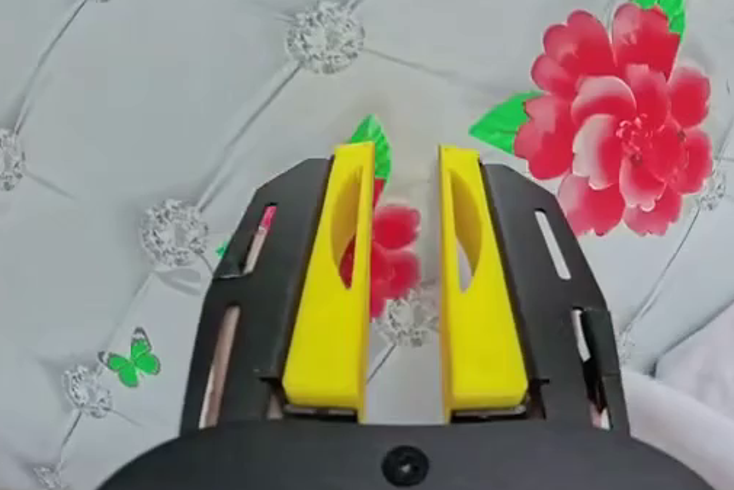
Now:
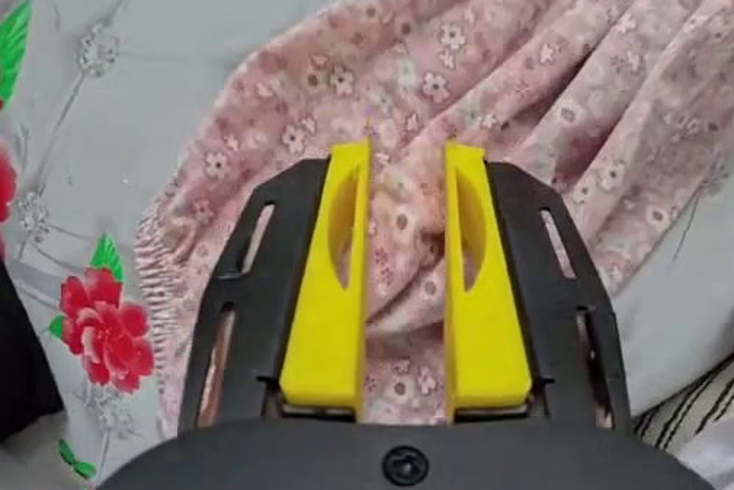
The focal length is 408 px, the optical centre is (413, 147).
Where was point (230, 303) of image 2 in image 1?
on the gripper
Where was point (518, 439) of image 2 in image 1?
on the gripper
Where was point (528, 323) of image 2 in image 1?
on the gripper
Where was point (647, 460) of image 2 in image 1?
on the gripper
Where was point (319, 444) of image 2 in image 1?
on the gripper
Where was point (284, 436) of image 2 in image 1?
on the gripper
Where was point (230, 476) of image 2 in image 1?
on the gripper
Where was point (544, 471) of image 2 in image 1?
on the gripper
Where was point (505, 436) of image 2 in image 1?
on the gripper
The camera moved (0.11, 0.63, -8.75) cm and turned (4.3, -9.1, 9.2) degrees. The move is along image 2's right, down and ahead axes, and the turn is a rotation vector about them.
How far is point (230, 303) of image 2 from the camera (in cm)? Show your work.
Same point in image 1: it moves with the camera, so can't triangulate
Depth ≈ 7.3 cm
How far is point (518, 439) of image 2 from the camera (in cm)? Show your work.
Same point in image 1: it moves with the camera, so can't triangulate
Depth ≈ 4.9 cm
